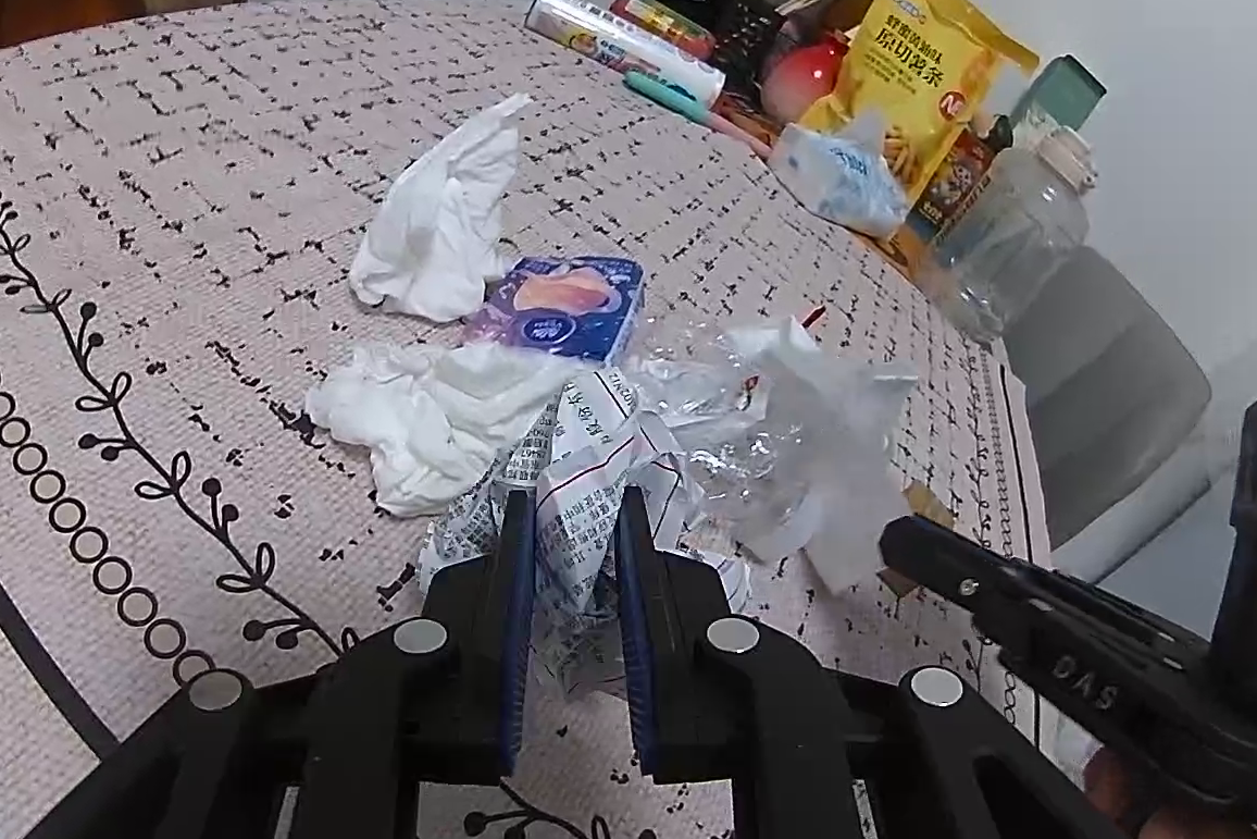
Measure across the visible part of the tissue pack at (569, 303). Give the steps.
Actual size ≈ 5.9 cm
Edge pixels: (490, 290), (636, 314)
Size in the image = √((636 − 490)² + (314 − 290)²) = 148 px
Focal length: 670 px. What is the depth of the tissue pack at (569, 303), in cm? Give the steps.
Distance = focal length × actual size / size in the image = 670 × 5.9 / 148 = 26.7 cm
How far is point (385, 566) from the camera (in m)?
0.176
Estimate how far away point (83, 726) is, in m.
0.103
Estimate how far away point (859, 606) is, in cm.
24.6
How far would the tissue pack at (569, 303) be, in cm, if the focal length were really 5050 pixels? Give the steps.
Distance = focal length × actual size / size in the image = 5050 × 5.9 / 148 = 201.3 cm
